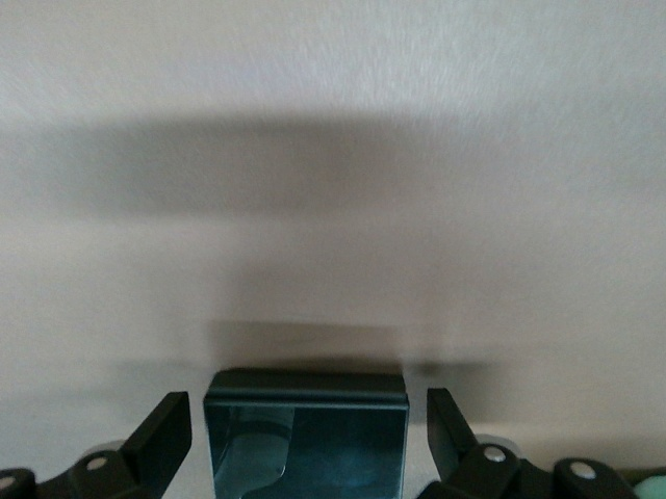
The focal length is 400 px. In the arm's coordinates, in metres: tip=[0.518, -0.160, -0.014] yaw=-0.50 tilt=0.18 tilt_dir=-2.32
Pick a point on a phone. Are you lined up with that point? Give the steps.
Phone: pixel (306, 431)
Spot straight below the gripper: (309, 397)
Offset right in the picture ≈ 0.002 m
Offset up in the picture ≈ 0.006 m (as if seen from straight overhead; perspective puts the point's pixel below the landing spot)
Picture right, in the arm's axes = (cos(yaw), sin(yaw)) = (cos(-0.50), sin(-0.50)) = (0.878, -0.479)
Picture up, in the arm's axes = (-sin(yaw), cos(yaw)) = (0.479, 0.878)
Move = offset right × picture right + offset up × picture up = 0.002 × (0.878, -0.479) + 0.006 × (0.479, 0.878) = (0.005, 0.004) m
New position = tip + move = (0.518, -0.160) + (0.005, 0.004) = (0.523, -0.156) m
Distance to move = √(0.005² + 0.004²) = 0.006 m
Lined up (within 0.02 m)? 0.006 < 0.02, so yes
